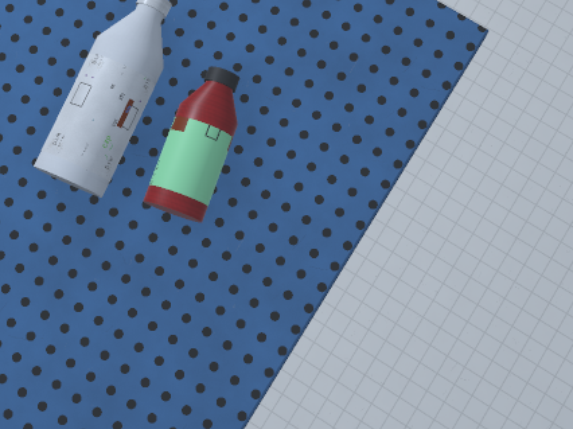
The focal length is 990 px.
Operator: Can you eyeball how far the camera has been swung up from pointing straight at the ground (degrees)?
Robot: 8
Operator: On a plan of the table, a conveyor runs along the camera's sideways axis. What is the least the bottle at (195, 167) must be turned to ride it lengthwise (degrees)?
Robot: 71
